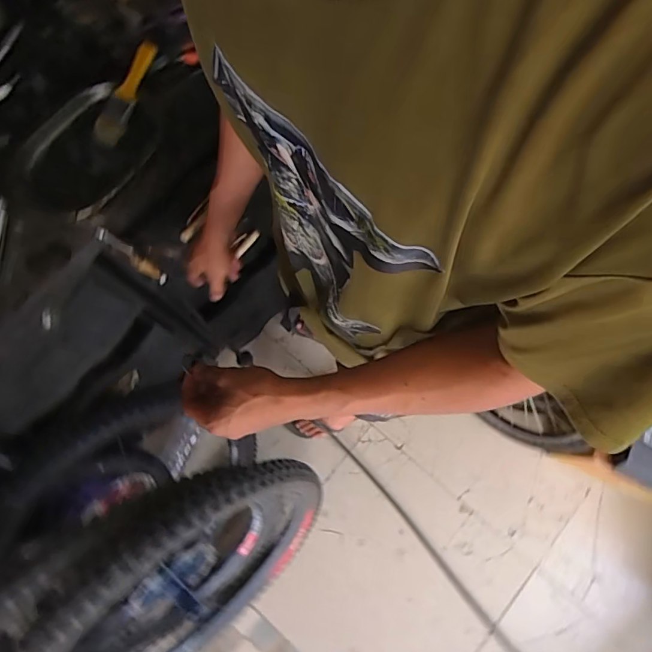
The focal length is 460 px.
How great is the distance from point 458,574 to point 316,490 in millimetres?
545

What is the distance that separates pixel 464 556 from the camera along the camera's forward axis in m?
1.32

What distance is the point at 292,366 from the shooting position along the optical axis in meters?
1.47

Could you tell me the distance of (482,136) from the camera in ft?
0.59

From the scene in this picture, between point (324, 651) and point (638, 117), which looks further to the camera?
point (324, 651)

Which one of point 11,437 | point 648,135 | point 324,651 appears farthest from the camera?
point 324,651

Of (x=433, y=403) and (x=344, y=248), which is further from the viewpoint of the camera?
(x=433, y=403)

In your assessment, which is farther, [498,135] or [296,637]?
[296,637]

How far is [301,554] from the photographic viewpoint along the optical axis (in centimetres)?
129.4

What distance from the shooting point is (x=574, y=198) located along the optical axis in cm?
17.4

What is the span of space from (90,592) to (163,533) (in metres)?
0.12

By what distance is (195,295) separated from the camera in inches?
36.43

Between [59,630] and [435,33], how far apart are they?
0.84 meters

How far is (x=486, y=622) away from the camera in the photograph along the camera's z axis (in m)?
1.27

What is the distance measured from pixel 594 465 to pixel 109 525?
1.08 m

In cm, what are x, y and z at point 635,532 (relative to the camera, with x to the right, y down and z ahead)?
(89.3, 59.6, 133.1)

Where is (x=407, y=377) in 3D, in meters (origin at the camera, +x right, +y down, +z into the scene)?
(0.075, 0.047, 0.422)

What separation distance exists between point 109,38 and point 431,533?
1.37m

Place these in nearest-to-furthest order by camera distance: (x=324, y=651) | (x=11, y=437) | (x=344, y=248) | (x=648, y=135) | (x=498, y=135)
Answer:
(x=648, y=135), (x=498, y=135), (x=344, y=248), (x=11, y=437), (x=324, y=651)

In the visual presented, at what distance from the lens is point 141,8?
705mm

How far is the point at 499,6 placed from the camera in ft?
0.50

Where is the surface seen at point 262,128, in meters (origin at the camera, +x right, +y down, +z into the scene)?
(-0.041, -0.129, 0.302)

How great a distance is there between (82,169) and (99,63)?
170 millimetres
